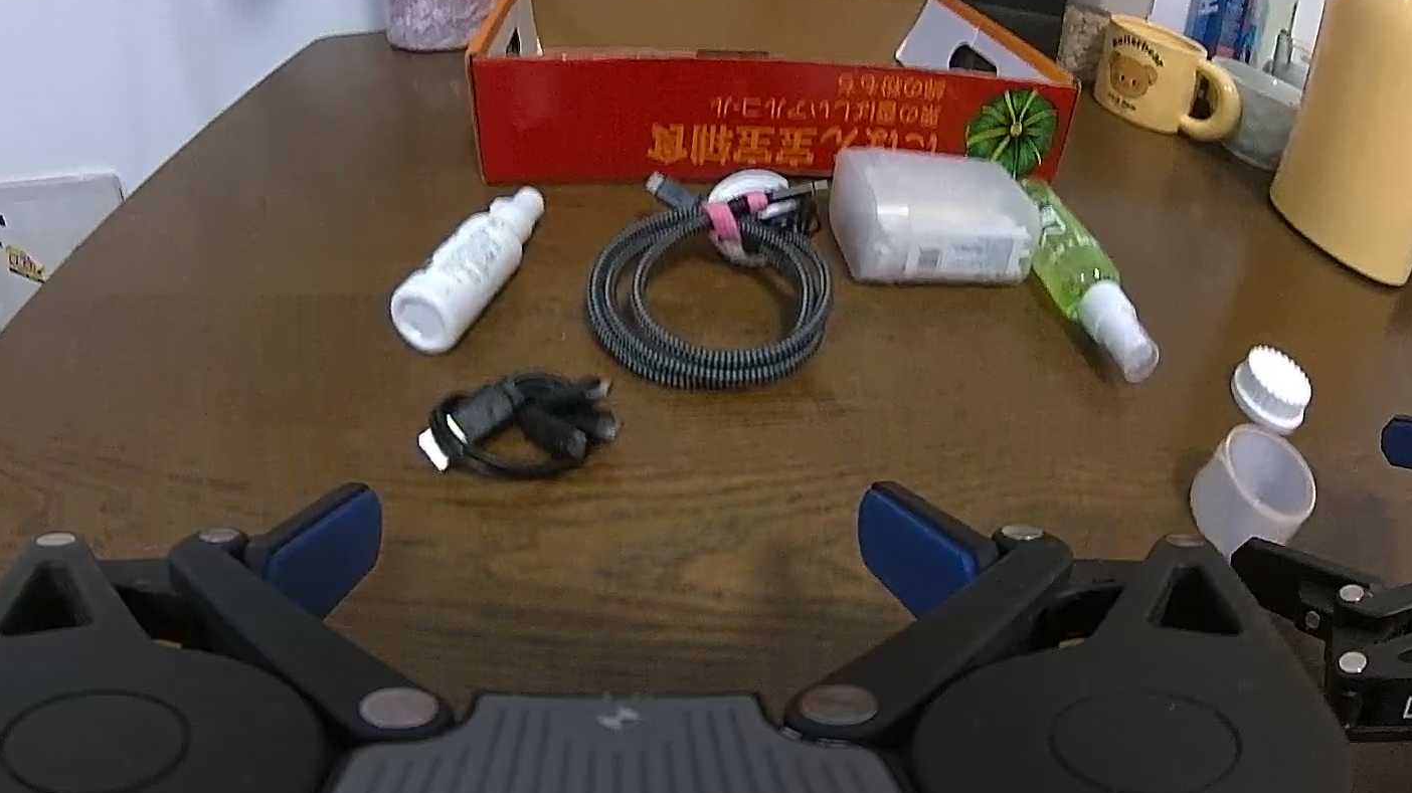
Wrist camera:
Getting the red box at x=767, y=127 to the white bottle at x=464, y=271 means moving it which way on screen, right or left?
=> Left.
The white bottle at x=464, y=271 stays where it is. Does the green spray bottle at x=1082, y=276 need to be moved left or right to reach it?
=> Left.
To head to the green spray bottle at x=1082, y=276, should the red box at x=767, y=127 move down or up in the image?
=> Down.
On screen, relative to the red box at x=767, y=127, is the white bottle at x=464, y=271 up or down?
=> Down.
Is the width of the white bottle at x=464, y=271 under 0.015 metres?
=> No.
